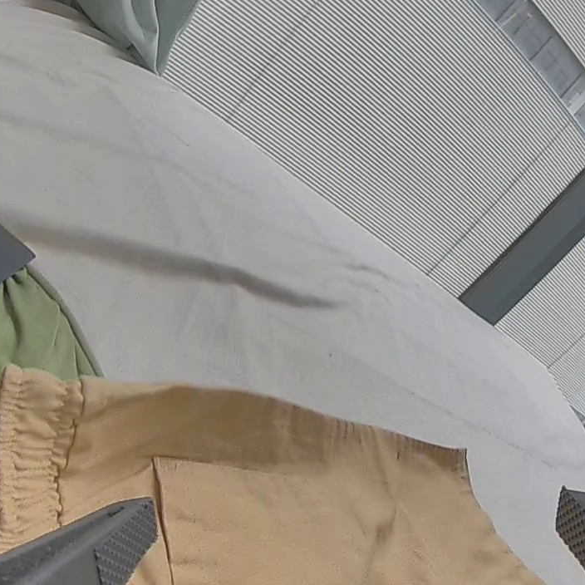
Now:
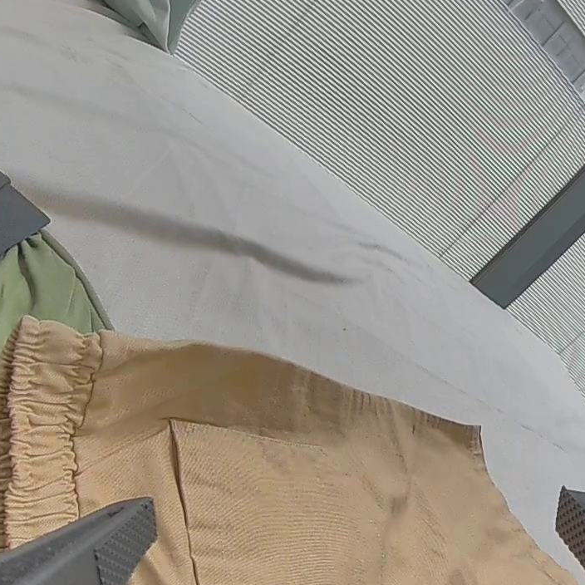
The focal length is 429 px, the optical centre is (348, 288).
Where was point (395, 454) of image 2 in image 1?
[380, 480]
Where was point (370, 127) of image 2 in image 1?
[359, 145]
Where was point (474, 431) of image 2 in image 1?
[459, 454]
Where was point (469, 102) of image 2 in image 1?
[458, 119]
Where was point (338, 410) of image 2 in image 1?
[321, 440]
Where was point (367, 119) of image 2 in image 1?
[356, 137]
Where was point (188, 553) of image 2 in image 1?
out of view
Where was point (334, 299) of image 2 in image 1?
[321, 323]
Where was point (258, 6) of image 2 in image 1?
[247, 25]
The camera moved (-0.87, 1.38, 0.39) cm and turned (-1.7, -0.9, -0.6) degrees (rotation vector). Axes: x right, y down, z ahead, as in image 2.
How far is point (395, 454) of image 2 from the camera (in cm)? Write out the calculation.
Match in image 1: (380, 480)
Lens distortion: too large to triangulate
Depth by eye ~ 33.9 cm
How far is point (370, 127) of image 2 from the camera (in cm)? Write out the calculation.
Match in image 1: (359, 145)
Lens distortion: too large to triangulate
Depth by eye ~ 114.8 cm
